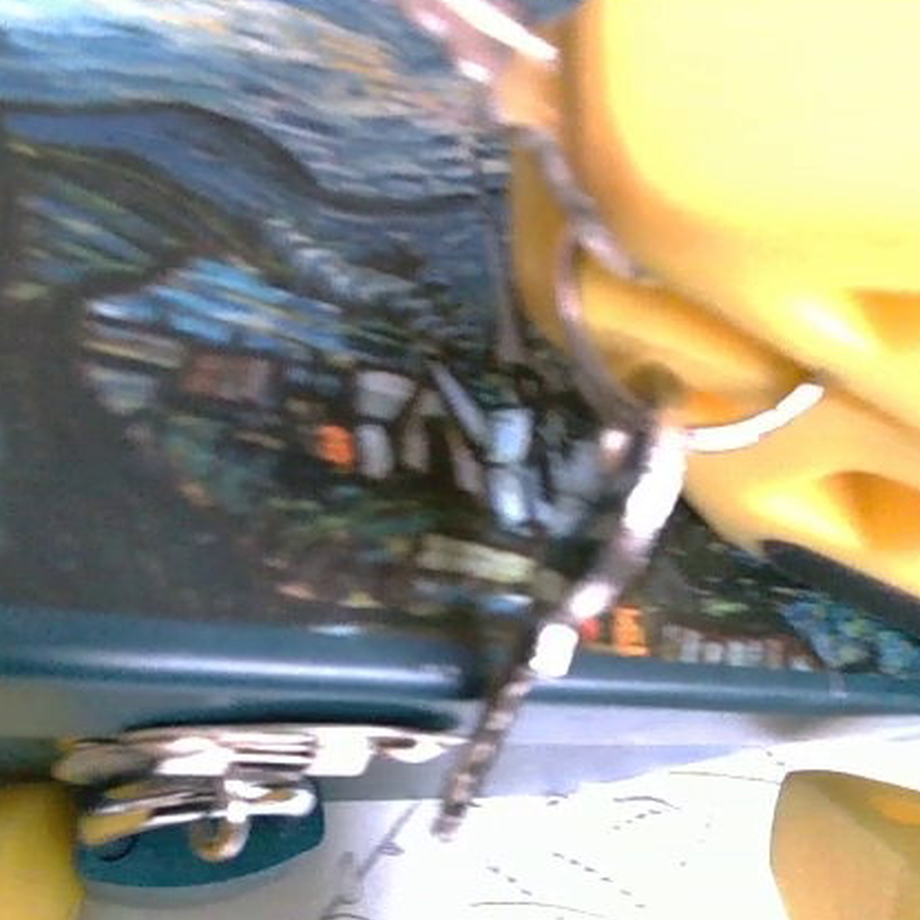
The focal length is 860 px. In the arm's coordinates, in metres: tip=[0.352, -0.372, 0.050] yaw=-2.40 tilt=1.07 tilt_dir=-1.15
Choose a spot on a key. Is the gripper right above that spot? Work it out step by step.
Key: at (549, 642)
Spot straight below the gripper: (428, 814)
Offset right in the picture: about -0.020 m, ignoring height (the point only appears right of the landing spot because of the viewpoint)
Offset up in the picture: about 0.001 m
Picture right, in the arm's axes = (cos(yaw), sin(yaw)) = (cos(-2.40), sin(-2.40)) = (-0.737, -0.675)
Picture up, in the arm's axes = (-sin(yaw), cos(yaw)) = (0.675, -0.737)
Move = offset right * picture right + offset up * picture up = -0.020 * (-0.737, -0.675) + 0.001 * (0.675, -0.737) = (0.015, 0.013) m
New position = tip + move = (0.352, -0.372) + (0.015, 0.013) = (0.367, -0.359) m
Distance to move = sqrt(0.015^2 + 0.013^2) = 0.01985 m
Lined up (within 0.02 m)? 0.01985 < 0.02, so yes
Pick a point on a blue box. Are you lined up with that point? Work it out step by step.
Blue box: at (142, 366)
Spot straight below the gripper: (428, 814)
Offset right in the picture: about -0.045 m
Offset up in the picture: about 0.013 m
Picture right, in the arm's axes = (cos(yaw), sin(yaw)) = (cos(-2.40), sin(-2.40)) = (-0.737, -0.675)
Picture up, in the arm's axes = (-sin(yaw), cos(yaw)) = (0.675, -0.737)
Move = offset right * picture right + offset up * picture up = -0.045 * (-0.737, -0.675) + 0.013 * (0.675, -0.737) = (0.042, 0.021) m
New position = tip + move = (0.352, -0.372) + (0.042, 0.021) = (0.394, -0.351) m
Distance to move = sqrt(0.042^2 + 0.021^2) = 0.047 m
Lined up (within 0.02 m)? 0.047 >= 0.02, so no
